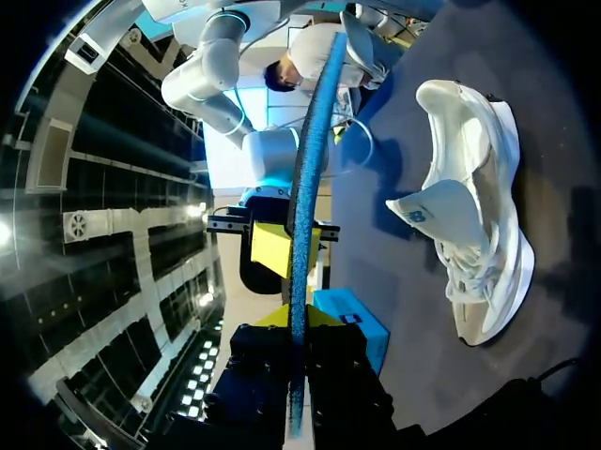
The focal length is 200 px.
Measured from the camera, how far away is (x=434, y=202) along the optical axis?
10.8cm

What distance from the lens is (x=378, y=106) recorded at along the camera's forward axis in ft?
1.435

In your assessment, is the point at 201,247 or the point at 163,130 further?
the point at 201,247

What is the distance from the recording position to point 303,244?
2.68 inches

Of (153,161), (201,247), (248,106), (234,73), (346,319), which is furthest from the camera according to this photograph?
(201,247)

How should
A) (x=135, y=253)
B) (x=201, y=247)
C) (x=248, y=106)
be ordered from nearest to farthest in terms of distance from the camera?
(x=248, y=106) → (x=135, y=253) → (x=201, y=247)

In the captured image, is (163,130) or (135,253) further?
(163,130)

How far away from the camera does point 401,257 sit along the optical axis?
1.272ft

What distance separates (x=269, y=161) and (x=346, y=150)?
541 millimetres

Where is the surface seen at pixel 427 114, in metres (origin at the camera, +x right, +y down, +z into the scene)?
(0.232, -0.207, 0.257)

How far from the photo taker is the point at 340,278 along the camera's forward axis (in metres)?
0.867

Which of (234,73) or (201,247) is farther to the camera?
(201,247)

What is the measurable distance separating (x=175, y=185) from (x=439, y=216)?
5921 mm

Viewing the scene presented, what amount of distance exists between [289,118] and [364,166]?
1.541m

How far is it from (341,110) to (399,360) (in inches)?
59.98

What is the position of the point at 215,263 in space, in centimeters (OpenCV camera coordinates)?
(-291.2, 119.7, 644.0)

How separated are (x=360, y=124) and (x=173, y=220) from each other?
5501 mm

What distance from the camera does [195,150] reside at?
5.335 meters

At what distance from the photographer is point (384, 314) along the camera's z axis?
0.439 meters

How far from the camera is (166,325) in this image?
3.975 meters

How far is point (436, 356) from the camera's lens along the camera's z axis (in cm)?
22.4

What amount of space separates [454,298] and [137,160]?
5.109 m

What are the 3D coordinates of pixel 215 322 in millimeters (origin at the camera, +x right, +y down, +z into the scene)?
(-2752, 3050, 5636)
